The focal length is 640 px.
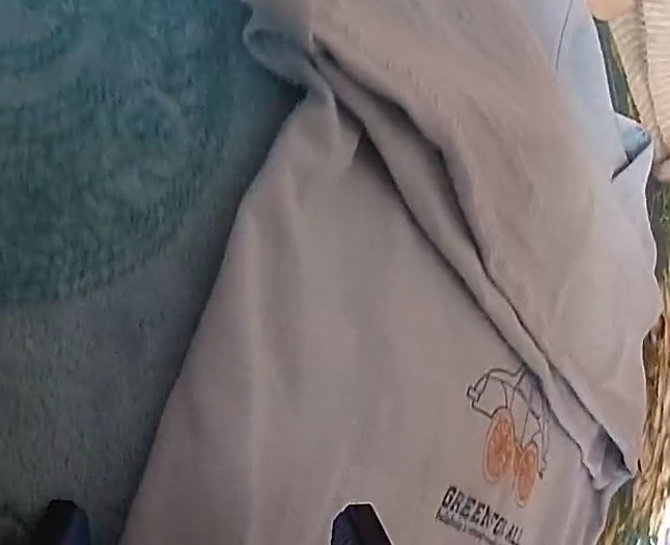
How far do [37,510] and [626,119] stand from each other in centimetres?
36.0

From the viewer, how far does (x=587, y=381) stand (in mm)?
276

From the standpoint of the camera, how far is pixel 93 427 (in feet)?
0.34

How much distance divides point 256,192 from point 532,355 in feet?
0.46

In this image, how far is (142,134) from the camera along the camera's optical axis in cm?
11.3

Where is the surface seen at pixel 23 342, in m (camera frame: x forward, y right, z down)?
(0.094, -0.050, 0.011)

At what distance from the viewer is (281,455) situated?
136mm

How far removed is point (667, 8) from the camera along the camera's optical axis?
1.086 ft

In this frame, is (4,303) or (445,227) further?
(445,227)

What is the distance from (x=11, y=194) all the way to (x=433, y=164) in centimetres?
10.5

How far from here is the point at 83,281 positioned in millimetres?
103

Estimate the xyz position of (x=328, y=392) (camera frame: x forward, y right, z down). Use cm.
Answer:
(14.7, -0.1, 2.8)

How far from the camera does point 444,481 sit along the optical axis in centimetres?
18.9

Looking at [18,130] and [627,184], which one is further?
[627,184]

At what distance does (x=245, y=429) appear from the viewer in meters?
0.12

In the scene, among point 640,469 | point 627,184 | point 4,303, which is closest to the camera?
point 4,303

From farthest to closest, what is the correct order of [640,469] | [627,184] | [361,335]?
[640,469] > [627,184] > [361,335]

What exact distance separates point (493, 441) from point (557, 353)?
56 millimetres

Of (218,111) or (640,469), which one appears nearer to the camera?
(218,111)

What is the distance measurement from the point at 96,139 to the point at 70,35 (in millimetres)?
20

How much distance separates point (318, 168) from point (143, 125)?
42 mm

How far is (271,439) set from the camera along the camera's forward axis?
132 millimetres

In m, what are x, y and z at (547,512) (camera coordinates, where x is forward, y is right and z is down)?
(0.267, 0.101, 0.105)
